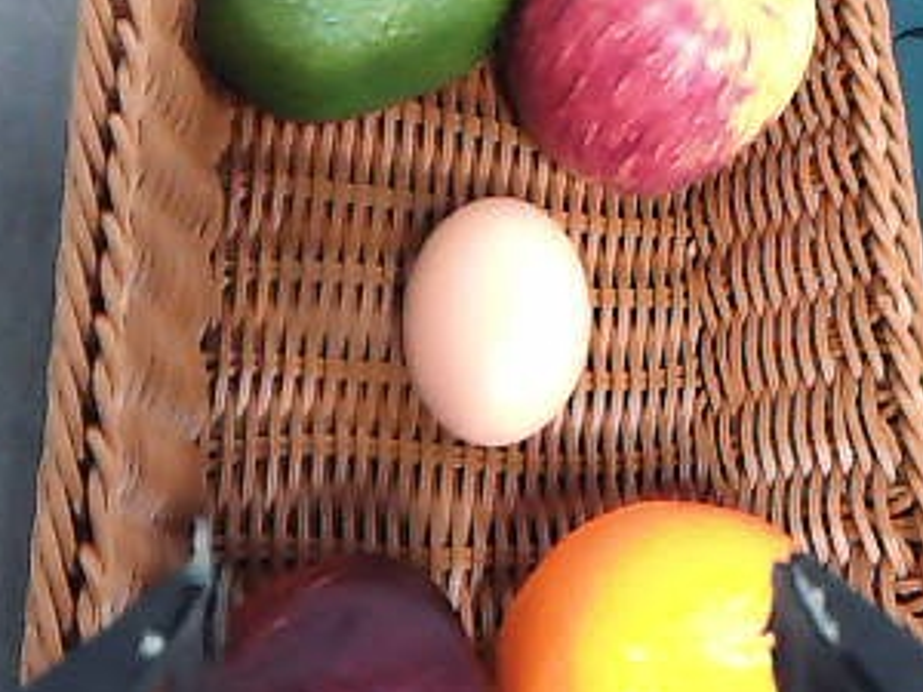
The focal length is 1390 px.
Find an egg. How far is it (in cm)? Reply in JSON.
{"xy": [493, 299], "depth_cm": 31.3}
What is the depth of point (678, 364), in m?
0.369
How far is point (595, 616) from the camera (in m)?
0.280
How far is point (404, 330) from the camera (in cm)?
32.7
